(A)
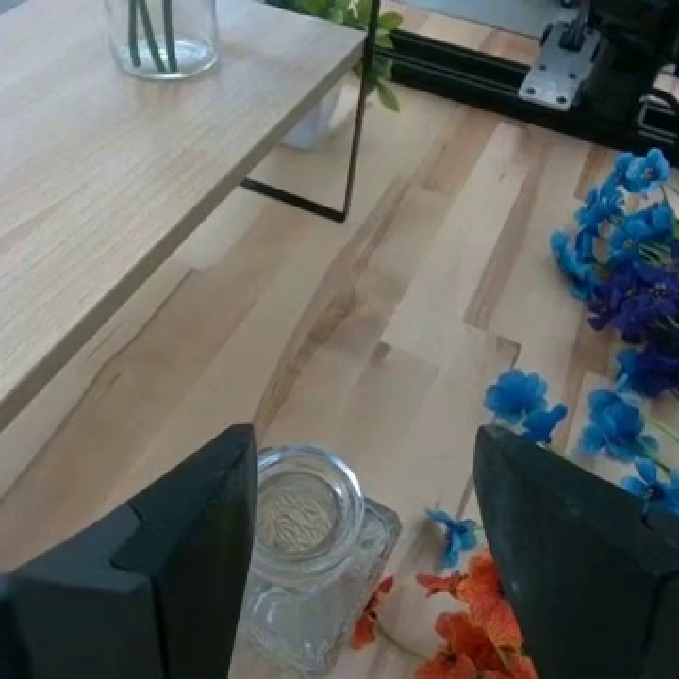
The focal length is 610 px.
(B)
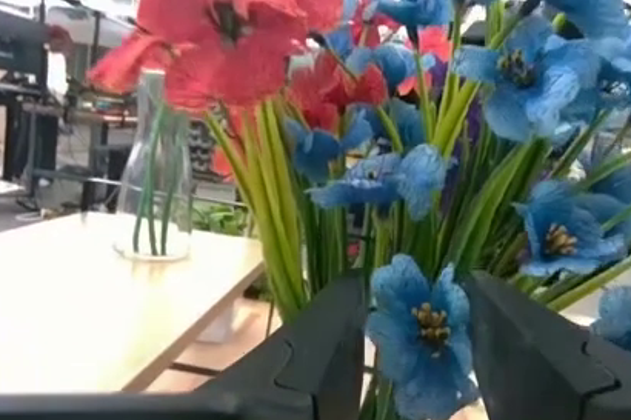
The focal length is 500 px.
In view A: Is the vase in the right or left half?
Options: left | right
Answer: left
